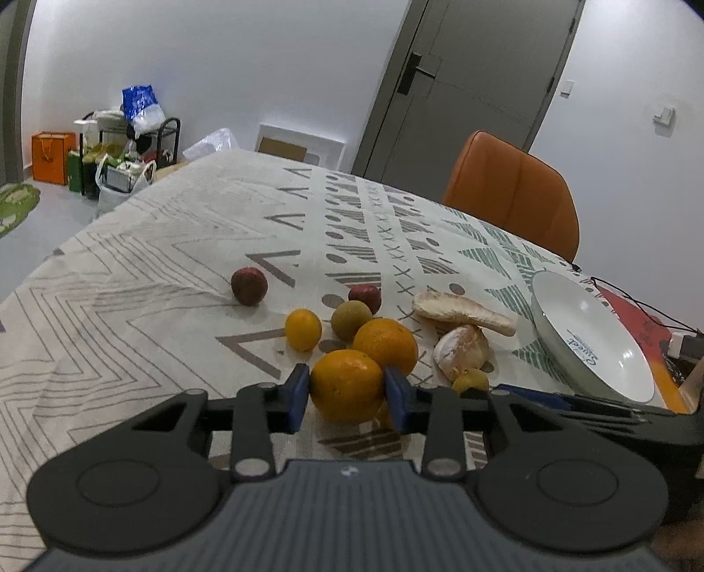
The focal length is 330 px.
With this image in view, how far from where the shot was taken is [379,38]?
1.235 meters

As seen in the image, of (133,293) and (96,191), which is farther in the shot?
(96,191)

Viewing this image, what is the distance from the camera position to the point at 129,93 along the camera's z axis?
1.144 m

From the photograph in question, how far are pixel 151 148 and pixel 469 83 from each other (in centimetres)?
171.9

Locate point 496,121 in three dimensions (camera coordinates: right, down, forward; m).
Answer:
(0.788, -0.926, 1.455)

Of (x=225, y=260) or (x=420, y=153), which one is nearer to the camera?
(x=225, y=260)

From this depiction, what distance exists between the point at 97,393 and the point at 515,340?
1.073 feet

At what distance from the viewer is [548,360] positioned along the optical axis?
275mm

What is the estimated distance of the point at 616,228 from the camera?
2.956 ft

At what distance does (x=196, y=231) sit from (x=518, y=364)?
30.5 centimetres

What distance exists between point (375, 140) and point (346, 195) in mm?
1317

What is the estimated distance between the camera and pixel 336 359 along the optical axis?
0.452ft

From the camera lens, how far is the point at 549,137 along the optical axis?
53.05 inches

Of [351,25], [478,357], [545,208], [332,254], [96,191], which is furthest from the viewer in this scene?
[96,191]

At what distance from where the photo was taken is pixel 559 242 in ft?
2.590

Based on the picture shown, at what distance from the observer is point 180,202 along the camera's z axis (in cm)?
29.4

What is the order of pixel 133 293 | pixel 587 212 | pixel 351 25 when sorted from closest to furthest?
1. pixel 133 293
2. pixel 587 212
3. pixel 351 25

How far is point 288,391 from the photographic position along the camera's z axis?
0.107 m

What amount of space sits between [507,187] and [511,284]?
0.522 meters

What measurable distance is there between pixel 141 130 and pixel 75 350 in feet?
5.527

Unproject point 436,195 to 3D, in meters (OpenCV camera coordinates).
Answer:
(0.487, -0.550, 1.728)

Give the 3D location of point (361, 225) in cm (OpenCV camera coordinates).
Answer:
(1.3, -7.9, 37.1)
